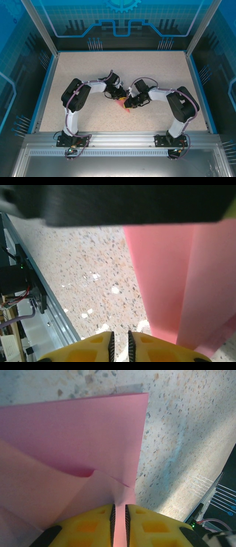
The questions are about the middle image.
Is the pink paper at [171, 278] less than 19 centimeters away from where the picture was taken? Yes.
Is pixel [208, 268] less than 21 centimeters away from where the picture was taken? Yes.
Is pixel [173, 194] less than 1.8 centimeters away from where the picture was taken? No.
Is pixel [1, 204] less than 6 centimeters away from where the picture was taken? Yes.
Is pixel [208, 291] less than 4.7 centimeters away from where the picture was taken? No.
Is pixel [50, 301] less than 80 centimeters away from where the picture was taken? Yes.
